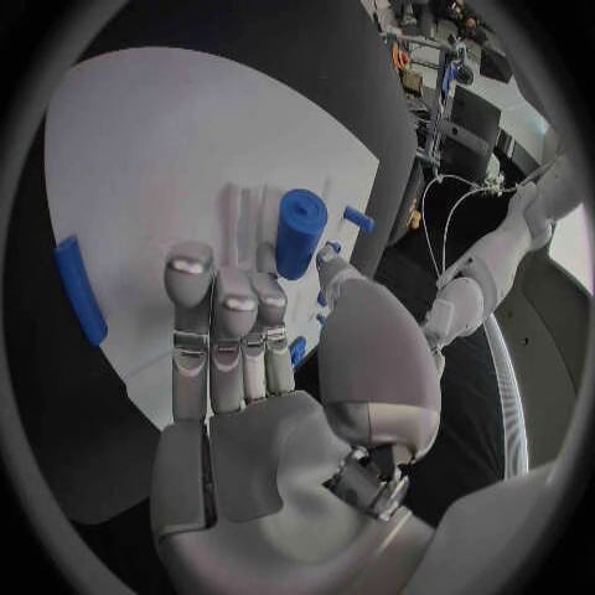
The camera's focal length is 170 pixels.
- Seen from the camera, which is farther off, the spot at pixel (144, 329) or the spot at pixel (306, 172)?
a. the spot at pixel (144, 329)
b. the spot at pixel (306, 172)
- b. the spot at pixel (306, 172)
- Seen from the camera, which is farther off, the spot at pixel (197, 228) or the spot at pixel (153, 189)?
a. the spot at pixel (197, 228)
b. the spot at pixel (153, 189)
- a. the spot at pixel (197, 228)
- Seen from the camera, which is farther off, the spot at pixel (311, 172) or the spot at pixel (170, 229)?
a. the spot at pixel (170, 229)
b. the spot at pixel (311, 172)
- b. the spot at pixel (311, 172)
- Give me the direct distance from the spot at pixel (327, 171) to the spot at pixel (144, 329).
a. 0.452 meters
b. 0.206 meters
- b. 0.206 meters
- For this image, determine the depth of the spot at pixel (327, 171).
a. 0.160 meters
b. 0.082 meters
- a. 0.160 meters
